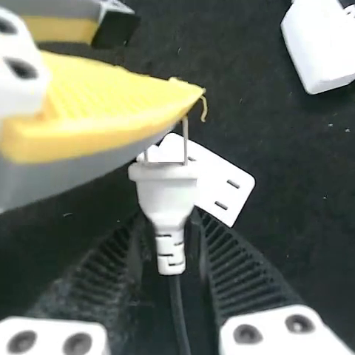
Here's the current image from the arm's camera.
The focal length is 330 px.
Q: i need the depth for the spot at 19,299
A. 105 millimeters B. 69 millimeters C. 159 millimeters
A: C
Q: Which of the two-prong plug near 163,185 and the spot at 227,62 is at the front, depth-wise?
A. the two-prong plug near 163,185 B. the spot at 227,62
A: A
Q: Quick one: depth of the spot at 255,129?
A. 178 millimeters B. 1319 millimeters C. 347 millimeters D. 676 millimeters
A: A
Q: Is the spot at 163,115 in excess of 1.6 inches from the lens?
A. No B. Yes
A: B
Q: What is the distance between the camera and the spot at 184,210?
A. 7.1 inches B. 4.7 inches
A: B
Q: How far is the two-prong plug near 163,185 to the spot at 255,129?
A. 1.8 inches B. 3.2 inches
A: B
